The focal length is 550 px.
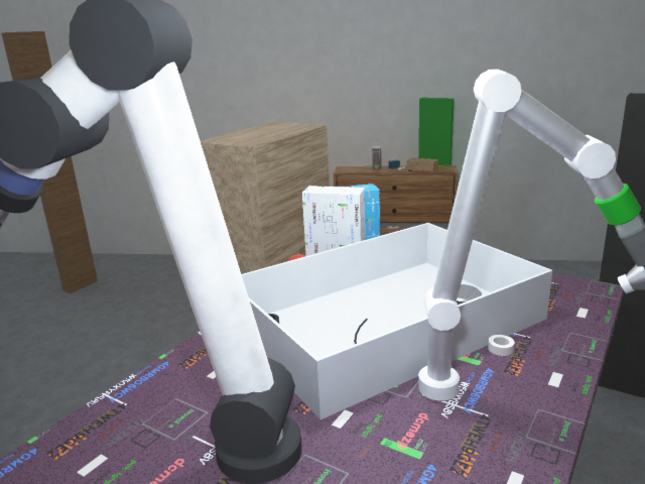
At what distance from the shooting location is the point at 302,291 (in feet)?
4.451

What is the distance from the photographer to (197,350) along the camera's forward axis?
1189mm

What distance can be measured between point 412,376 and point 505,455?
0.779 feet

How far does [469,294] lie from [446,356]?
338 millimetres

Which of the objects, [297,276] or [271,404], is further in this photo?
[297,276]

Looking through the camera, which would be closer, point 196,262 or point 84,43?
point 84,43

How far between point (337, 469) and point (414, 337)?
28.9 cm

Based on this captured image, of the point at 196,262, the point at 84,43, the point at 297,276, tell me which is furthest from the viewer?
the point at 297,276

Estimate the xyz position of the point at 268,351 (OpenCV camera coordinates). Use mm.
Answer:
(-108, 219, 1104)

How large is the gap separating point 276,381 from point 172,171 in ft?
1.182

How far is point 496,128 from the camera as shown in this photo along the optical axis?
825 millimetres

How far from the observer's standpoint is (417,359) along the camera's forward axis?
1.051 metres

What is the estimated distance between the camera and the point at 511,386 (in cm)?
102.2

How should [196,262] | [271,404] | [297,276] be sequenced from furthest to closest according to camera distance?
1. [297,276]
2. [271,404]
3. [196,262]

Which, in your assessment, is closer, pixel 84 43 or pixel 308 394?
pixel 84 43

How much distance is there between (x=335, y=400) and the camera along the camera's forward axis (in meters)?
0.966

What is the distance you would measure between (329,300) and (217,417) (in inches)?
23.54

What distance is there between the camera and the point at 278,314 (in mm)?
1318

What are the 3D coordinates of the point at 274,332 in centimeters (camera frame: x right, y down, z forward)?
(-9.1, 17.2, 105.2)

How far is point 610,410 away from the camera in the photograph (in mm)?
2275

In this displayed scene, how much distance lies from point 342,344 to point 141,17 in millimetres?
774

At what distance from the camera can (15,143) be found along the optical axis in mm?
665

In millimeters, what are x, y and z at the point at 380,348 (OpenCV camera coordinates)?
(104, 190, 988)
